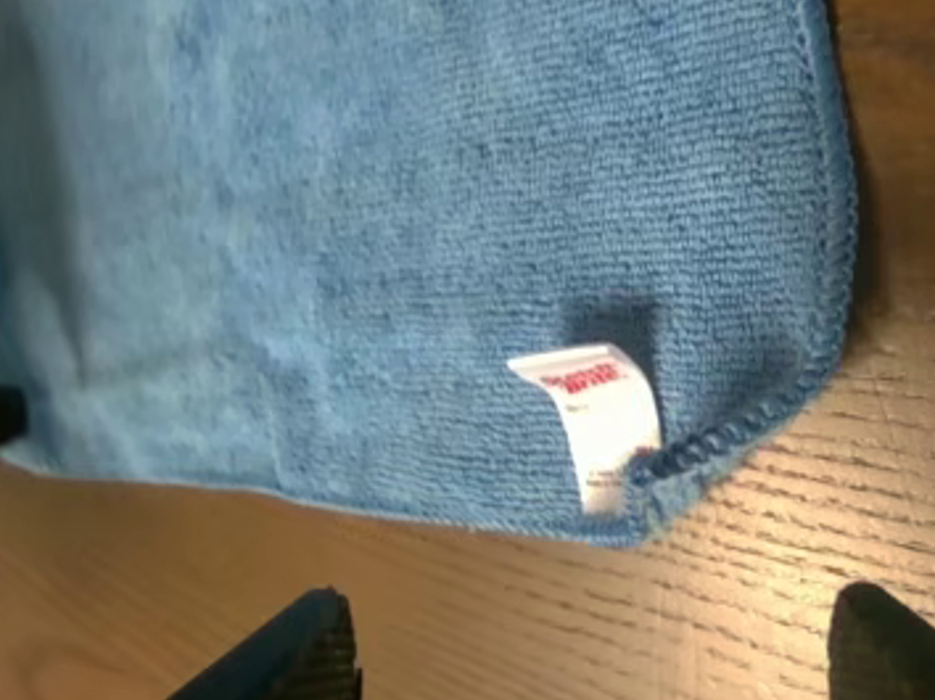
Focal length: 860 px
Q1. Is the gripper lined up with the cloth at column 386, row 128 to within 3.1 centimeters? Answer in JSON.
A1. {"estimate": false}

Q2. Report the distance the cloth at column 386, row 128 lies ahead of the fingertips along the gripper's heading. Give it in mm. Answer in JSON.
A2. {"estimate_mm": 106}

